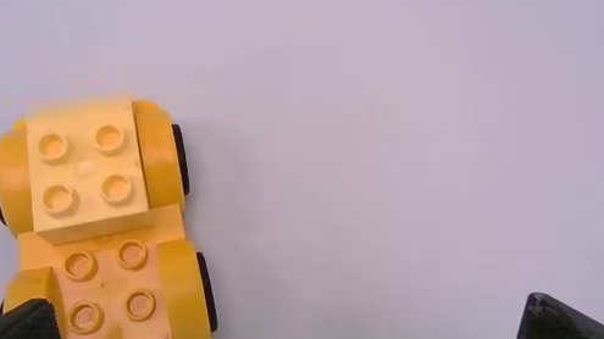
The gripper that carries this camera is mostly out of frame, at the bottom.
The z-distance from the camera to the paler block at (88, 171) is 14.0 cm.
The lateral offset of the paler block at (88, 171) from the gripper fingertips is 5.8 cm to the left.
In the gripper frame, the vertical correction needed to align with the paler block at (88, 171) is 0.6 cm up.
